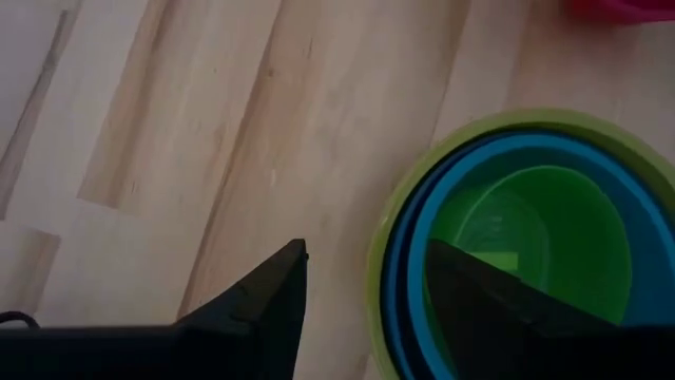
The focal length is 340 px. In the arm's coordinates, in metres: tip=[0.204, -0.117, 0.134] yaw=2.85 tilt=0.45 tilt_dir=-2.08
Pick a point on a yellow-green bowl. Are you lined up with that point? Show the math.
Yellow-green bowl: pixel (382, 253)
Spot straight below the gripper: (334, 237)
Error right in the picture ≈ 0.018 m
Error up in the picture ≈ -0.006 m
Picture right, in the arm's axes = (cos(yaw), sin(yaw)) = (cos(2.85), sin(2.85)) = (-0.958, 0.287)
Picture up, in the arm's axes = (-sin(yaw), cos(yaw)) = (-0.287, -0.958)
Move = error right * picture right + error up * picture up = 0.018 * (-0.958, 0.287) + (-0.006) * (-0.287, -0.958) = (-0.016, 0.011) m
Target = tip + move = (0.204, -0.117) + (-0.016, 0.011) = (0.188, -0.106) m
Length of the move = sqrt((-0.016)^2 + 0.011^2) = 0.019 m
Lined up (within 0.02 m)? 0.019 < 0.02, so yes
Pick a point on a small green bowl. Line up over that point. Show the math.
Small green bowl: pixel (543, 228)
Spot straight below the gripper: (334, 237)
Error right in the picture ≈ 0.133 m
Error up in the picture ≈ 0.006 m
Picture right, in the arm's axes = (cos(yaw), sin(yaw)) = (cos(2.85), sin(2.85)) = (-0.958, 0.287)
Picture up, in the arm's axes = (-sin(yaw), cos(yaw)) = (-0.287, -0.958)
Move = error right * picture right + error up * picture up = 0.133 * (-0.958, 0.287) + 0.006 * (-0.287, -0.958) = (-0.129, 0.032) m
Target = tip + move = (0.204, -0.117) + (-0.129, 0.032) = (0.075, -0.085) m
Length of the move = sqrt((-0.129)^2 + 0.032^2) = 0.133 m
Lined up before moving (within 0.02 m)? 0.133 >= 0.02, so no
